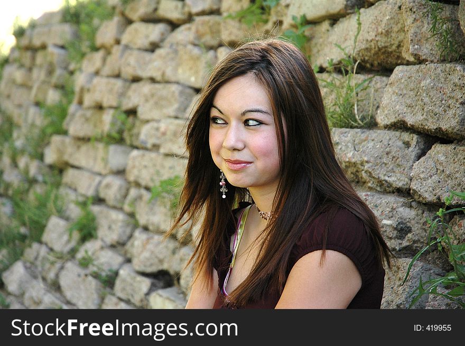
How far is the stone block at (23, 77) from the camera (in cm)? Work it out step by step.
Edge pixels: (22, 67), (22, 85)
True size ≈ 22.1 cm
Apparent size = 85 − 67 = 18 px
Focal length ≈ 520 px
Depth = focal length × true size ÷ apparent size = 520 × 22.1 ÷ 18 = 638.4 cm
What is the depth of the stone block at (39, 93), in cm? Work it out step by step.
Edge pixels: (43, 81), (35, 103)
True size ≈ 27.6 cm
Apparent size = √((43 − 35)² + (103 − 81)²) = 23 px
Depth = focal length × true size ÷ apparent size = 520 × 27.6 ÷ 23 = 624.0 cm
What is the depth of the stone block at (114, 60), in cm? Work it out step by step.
Edge pixels: (117, 44), (109, 76)
True size ≈ 30.6 cm
Apparent size = √((117 − 109)² + (76 − 44)²) = 33 px
Depth = focal length × true size ÷ apparent size = 520 × 30.6 ÷ 33 = 482.2 cm
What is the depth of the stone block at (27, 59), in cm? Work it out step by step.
Edge pixels: (27, 50), (27, 68)
True size ≈ 22.2 cm
Apparent size = 68 − 50 = 18 px
Depth = focal length × true size ÷ apparent size = 520 × 22.2 ÷ 18 = 641.3 cm
